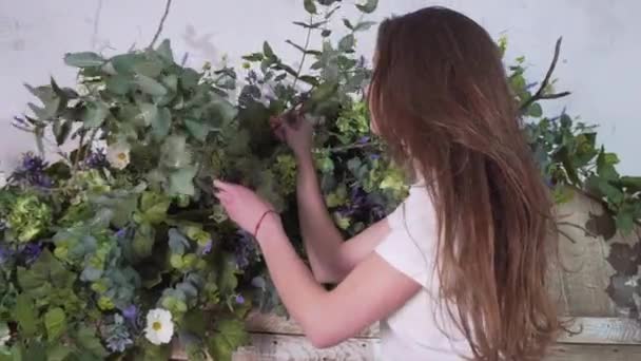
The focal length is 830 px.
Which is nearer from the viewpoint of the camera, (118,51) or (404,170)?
(404,170)

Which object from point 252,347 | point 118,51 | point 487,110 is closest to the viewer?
point 487,110

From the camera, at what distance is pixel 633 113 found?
137 cm

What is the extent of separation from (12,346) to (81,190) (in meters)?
0.20

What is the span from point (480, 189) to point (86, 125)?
16.7 inches

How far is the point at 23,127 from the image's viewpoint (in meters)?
1.27

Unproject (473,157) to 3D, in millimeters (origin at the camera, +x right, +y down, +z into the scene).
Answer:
(158, -23, 852)

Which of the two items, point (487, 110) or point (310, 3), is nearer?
point (487, 110)

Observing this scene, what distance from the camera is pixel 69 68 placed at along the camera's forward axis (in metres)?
1.35

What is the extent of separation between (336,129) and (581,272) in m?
0.39

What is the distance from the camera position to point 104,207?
951mm

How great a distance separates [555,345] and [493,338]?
0.85 feet

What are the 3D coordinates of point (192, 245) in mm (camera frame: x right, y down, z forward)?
(-147, 75, 955)

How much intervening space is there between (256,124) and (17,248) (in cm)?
32

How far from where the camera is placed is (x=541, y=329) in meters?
0.93

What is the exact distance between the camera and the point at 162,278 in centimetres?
98

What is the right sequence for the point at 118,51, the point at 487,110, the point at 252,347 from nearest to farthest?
1. the point at 487,110
2. the point at 252,347
3. the point at 118,51

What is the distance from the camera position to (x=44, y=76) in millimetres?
1341

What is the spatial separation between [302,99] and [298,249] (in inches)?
7.7

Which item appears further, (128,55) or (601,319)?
(601,319)

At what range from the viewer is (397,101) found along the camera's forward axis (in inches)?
34.2

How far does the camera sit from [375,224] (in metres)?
1.02

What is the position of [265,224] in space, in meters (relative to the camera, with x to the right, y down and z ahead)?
(-0.06, 0.05, 0.90)
